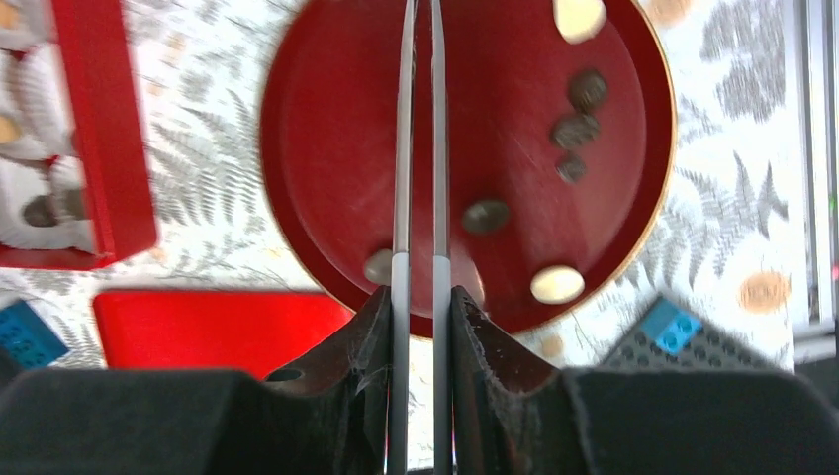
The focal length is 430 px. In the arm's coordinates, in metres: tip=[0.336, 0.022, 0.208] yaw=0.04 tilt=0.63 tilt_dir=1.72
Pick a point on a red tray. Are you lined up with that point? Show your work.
Red tray: pixel (581, 223)
Spot straight below the gripper: (444, 201)
Error right in the image ~ 0.108 m
Error up in the image ~ -0.016 m
Image right, in the arm's axes = (cos(yaw), sin(yaw)) = (cos(0.04), sin(0.04)) = (0.999, 0.040)
Image up, in the arm's axes = (-sin(yaw), cos(yaw)) = (-0.040, 0.999)
Move = error right * image right + error up * image up = 0.108 * (0.999, 0.040) + (-0.016) * (-0.040, 0.999) = (0.109, -0.012) m
Goal = tip + move = (0.336, 0.022) + (0.109, -0.012) = (0.445, 0.010) m
Distance to move = sqrt(0.109**2 + (-0.012)**2) = 0.110 m
Lined up (within 0.02 m)? 0.110 >= 0.02, so no
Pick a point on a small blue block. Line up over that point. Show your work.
Small blue block: pixel (671, 326)
Spot straight below the gripper: (444, 201)
Error right in the image ~ 0.173 m
Error up in the image ~ -0.088 m
Image right, in the arm's axes = (cos(yaw), sin(yaw)) = (cos(0.04), sin(0.04)) = (0.999, 0.040)
Image up, in the arm's axes = (-sin(yaw), cos(yaw)) = (-0.040, 0.999)
Move = error right * image right + error up * image up = 0.173 * (0.999, 0.040) + (-0.088) * (-0.040, 0.999) = (0.176, -0.081) m
Goal = tip + move = (0.336, 0.022) + (0.176, -0.081) = (0.512, -0.059) m
Distance to move = sqrt(0.176**2 + (-0.081)**2) = 0.194 m
Already lined up (within 0.02 m)? 0.194 >= 0.02, so no
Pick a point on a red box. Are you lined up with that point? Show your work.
Red box: pixel (100, 153)
Spot straight below the gripper: (444, 201)
Error right in the image ~ -0.249 m
Error up in the image ~ 0.042 m
Image right, in the arm's axes = (cos(yaw), sin(yaw)) = (cos(0.04), sin(0.04)) = (0.999, 0.040)
Image up, in the arm's axes = (-sin(yaw), cos(yaw)) = (-0.040, 0.999)
Move = error right * image right + error up * image up = -0.249 * (0.999, 0.040) + 0.042 * (-0.040, 0.999) = (-0.250, 0.032) m
Goal = tip + move = (0.336, 0.022) + (-0.250, 0.032) = (0.086, 0.054) m
Distance to move = sqrt((-0.250)**2 + 0.032**2) = 0.252 m
Lined up (within 0.02 m)? 0.252 >= 0.02, so no
